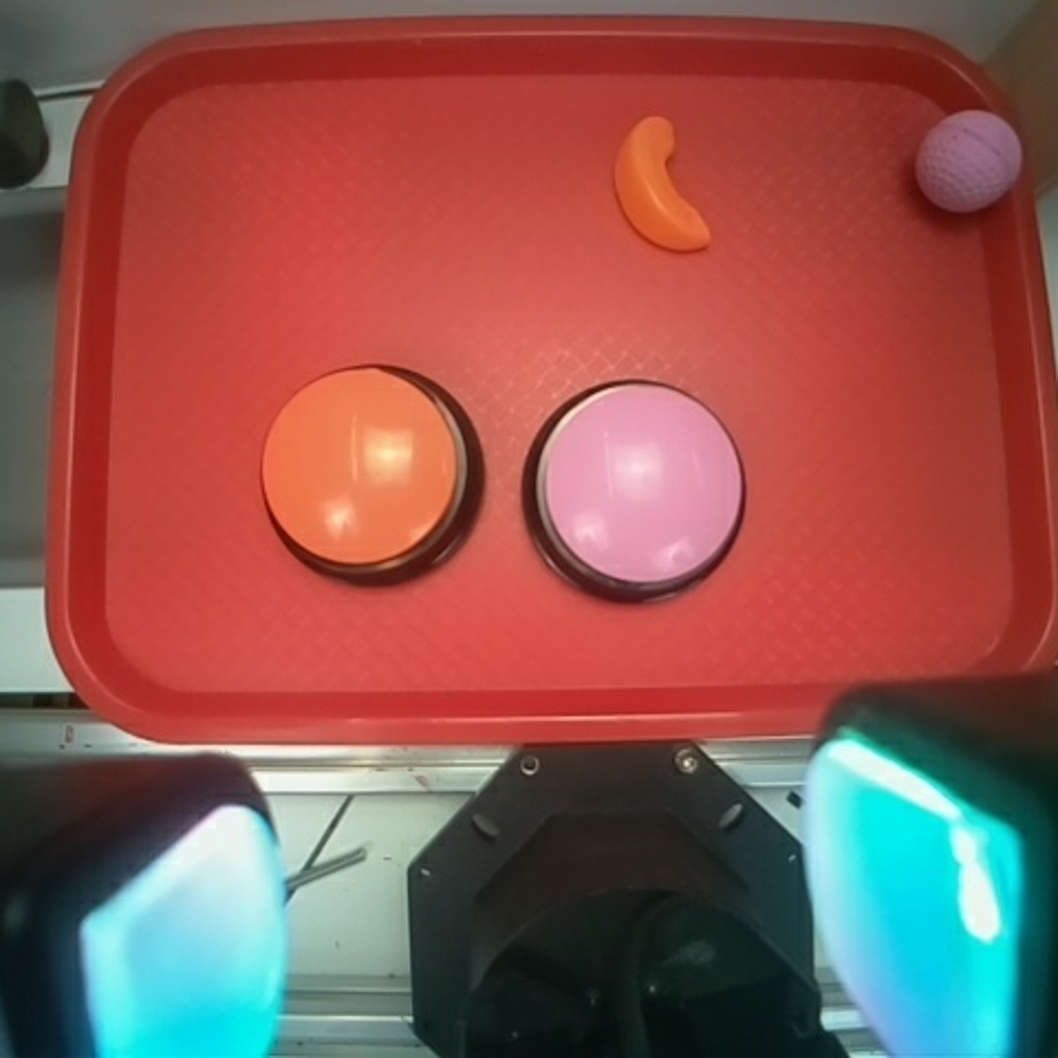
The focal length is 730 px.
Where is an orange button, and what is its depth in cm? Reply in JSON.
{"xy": [364, 466], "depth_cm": 26.2}
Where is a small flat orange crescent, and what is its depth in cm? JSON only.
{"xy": [660, 186], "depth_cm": 29.6}
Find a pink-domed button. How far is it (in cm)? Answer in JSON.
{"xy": [642, 488], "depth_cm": 25.8}
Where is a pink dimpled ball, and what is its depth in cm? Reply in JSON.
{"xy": [968, 157], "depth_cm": 27.7}
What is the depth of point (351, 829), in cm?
29.6
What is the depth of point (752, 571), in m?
0.289
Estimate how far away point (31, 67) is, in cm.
32.7
